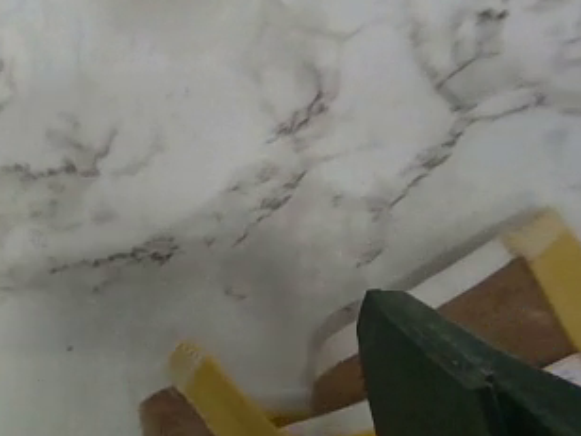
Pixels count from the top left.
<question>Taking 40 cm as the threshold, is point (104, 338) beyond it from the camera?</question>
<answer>no</answer>
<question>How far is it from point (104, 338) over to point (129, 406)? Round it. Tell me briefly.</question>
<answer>Somewhere around 2 cm.</answer>
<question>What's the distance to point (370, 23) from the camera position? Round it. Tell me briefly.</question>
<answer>Depth: 21 cm.</answer>
